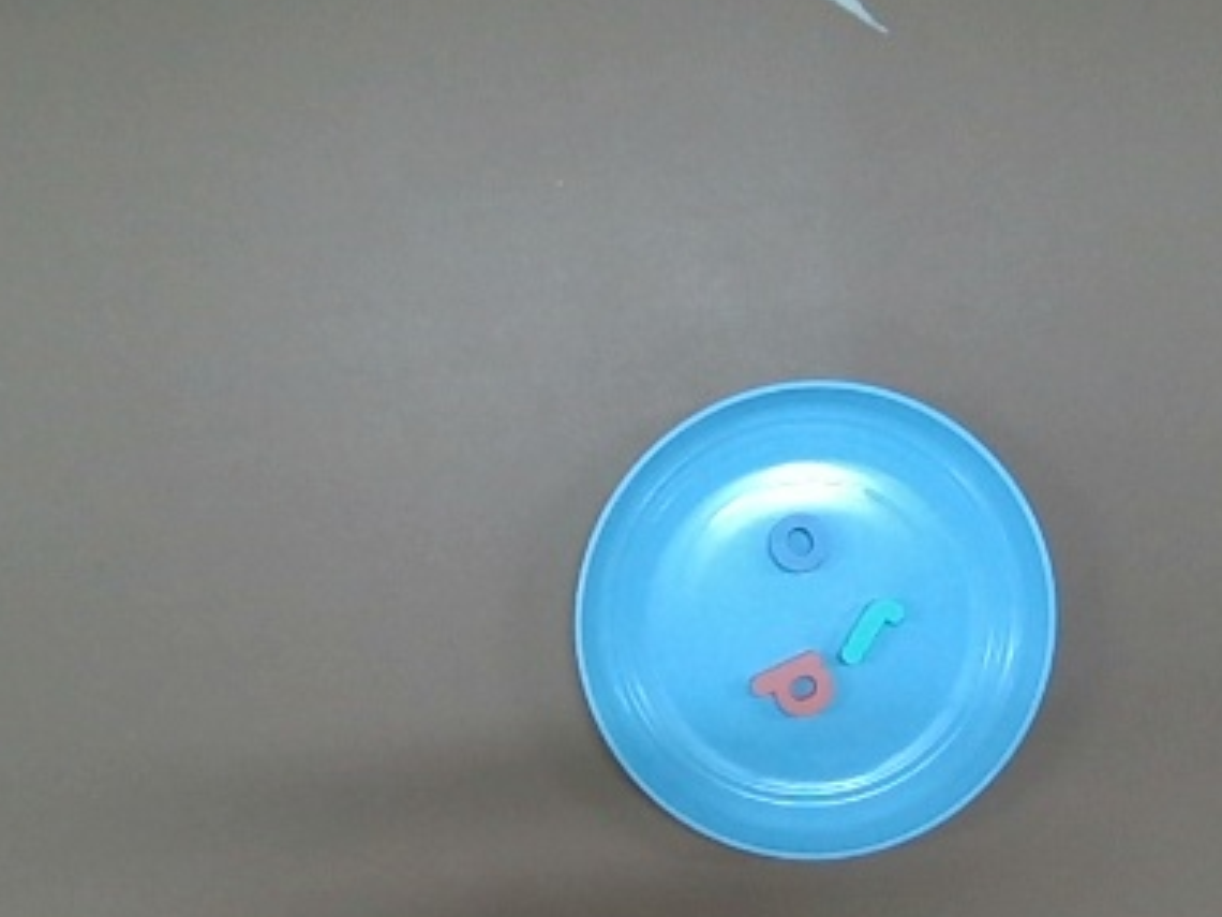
Question: Check whether the width of the blue plate at (x=815, y=593) is under 4.1 in. Write 1 for yes and 0 for no.
Answer: 0

